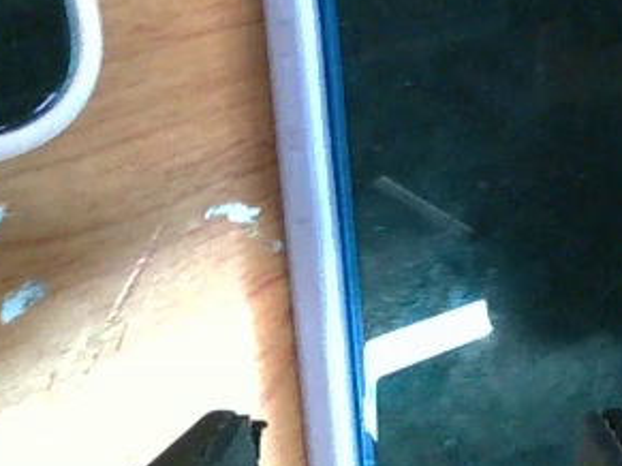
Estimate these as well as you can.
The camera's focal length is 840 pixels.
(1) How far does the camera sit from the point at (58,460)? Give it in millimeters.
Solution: It's 124 mm away.
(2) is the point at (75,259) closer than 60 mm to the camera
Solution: No
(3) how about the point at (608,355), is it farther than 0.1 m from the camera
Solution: Yes
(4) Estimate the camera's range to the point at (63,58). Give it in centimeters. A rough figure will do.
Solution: About 10 cm.
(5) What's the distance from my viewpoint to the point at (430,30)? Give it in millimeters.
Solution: Its depth is about 130 mm.
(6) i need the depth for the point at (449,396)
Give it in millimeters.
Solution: 146 mm, roughly.
